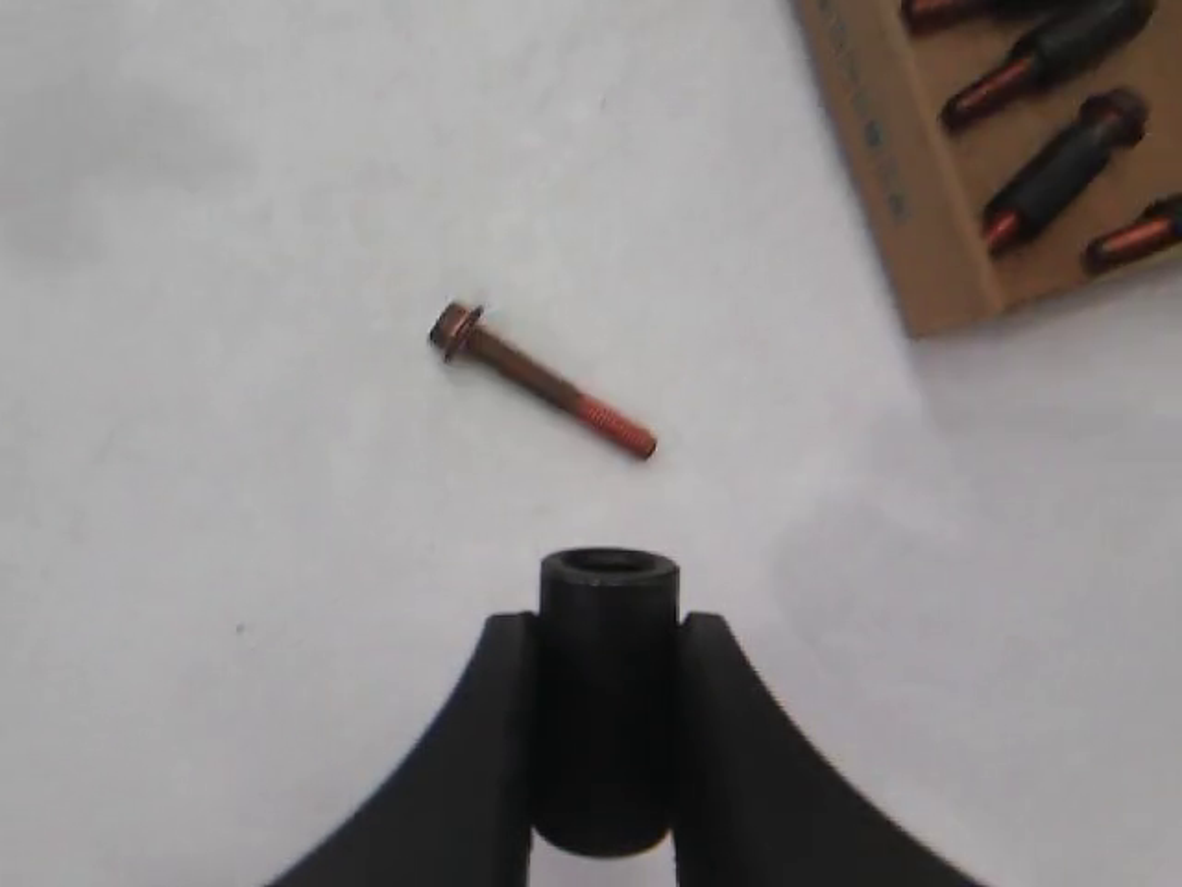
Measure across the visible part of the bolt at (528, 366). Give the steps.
Physical size ≈ 7.3 cm
Opposite edges: (436, 319), (651, 430)
Size in pixels = √((651 - 436)² + (430 - 319)²) = 242 px
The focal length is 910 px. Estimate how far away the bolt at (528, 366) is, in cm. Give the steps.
Depth = focal length · physical size / size in pixels = 910 · 7.3 / 242 = 27.5 cm
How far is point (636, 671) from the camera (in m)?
0.105
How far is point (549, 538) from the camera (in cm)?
27.8
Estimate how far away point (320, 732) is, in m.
0.269
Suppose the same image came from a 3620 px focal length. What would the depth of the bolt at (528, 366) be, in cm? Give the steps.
Depth = focal length · physical size / size in pixels = 3620 · 7.3 / 242 = 109.2 cm
